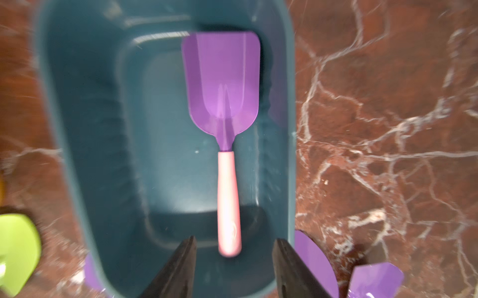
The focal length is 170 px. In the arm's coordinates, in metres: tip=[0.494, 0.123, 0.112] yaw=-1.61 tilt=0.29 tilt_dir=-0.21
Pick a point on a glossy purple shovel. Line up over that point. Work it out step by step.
Glossy purple shovel: pixel (221, 56)
Spot straight below the gripper: (230, 187)
Offset right in the image ≈ -0.009 m
Offset up in the image ≈ 0.117 m
Image right, in the arm's axes = (cos(yaw), sin(yaw)) = (cos(-1.61), sin(-1.61)) = (-0.039, -0.999)
Image up, in the arm's axes = (-sin(yaw), cos(yaw)) = (0.999, -0.039)
Move = offset right · image right + offset up · image up = -0.009 · (-0.039, -0.999) + 0.117 · (0.999, -0.039) = (0.117, 0.004) m
New position = tip + move = (0.494, 0.123) + (0.117, 0.004) = (0.611, 0.127) m
Distance to move = √(0.117² + 0.004²) = 0.117 m
Lined up to begin with (within 0.02 m)? 0.117 ≥ 0.02, so no
